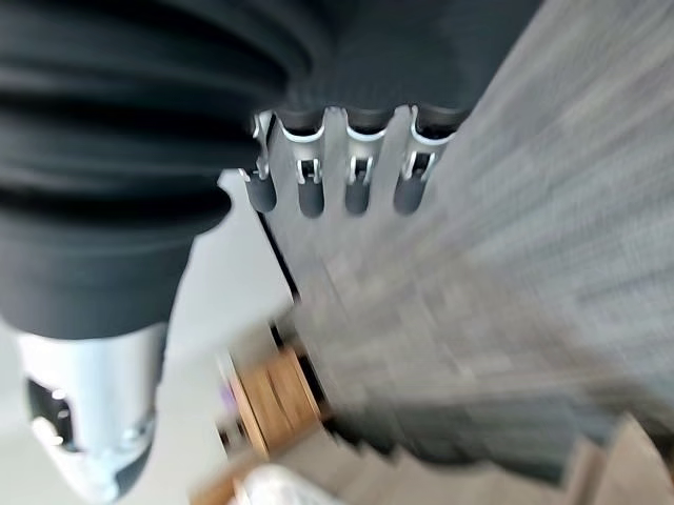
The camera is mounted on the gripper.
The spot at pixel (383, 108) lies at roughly 0.089m from the camera.
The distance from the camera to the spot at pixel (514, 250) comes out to 0.675m.
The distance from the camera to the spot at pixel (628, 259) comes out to 0.533m.
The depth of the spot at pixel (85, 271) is 0.076m.
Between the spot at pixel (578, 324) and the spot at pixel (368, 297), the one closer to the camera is the spot at pixel (578, 324).
